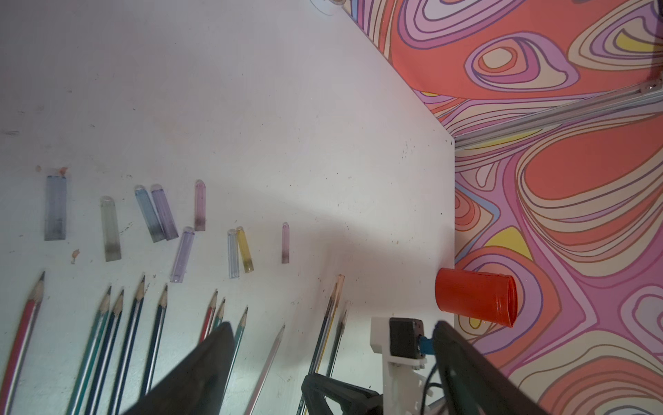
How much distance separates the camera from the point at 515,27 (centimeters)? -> 47.9 centimetres
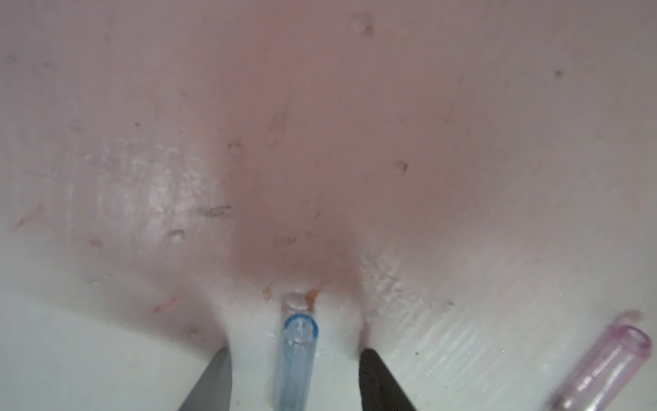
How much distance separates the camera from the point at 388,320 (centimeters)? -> 9.6 centimetres
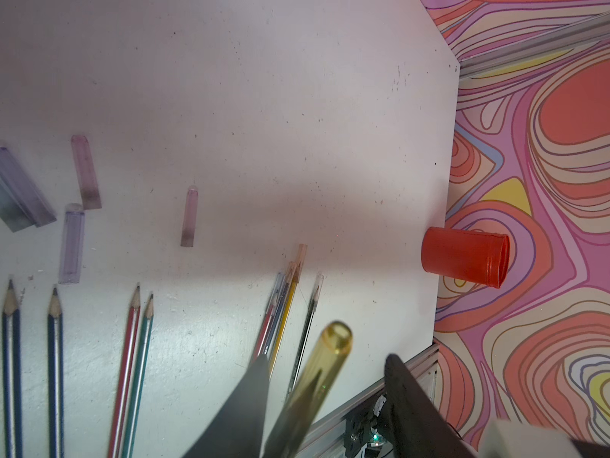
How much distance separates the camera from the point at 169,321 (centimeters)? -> 23.9 centimetres
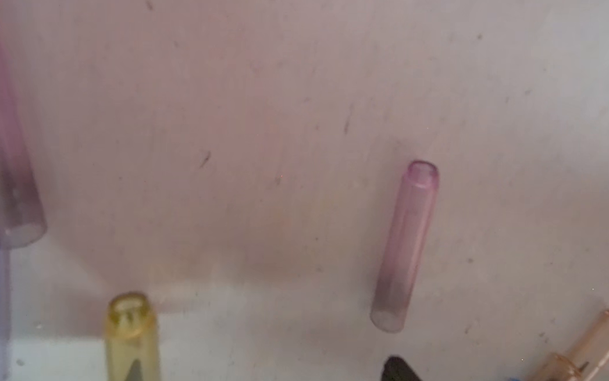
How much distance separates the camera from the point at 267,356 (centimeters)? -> 12.0 centimetres
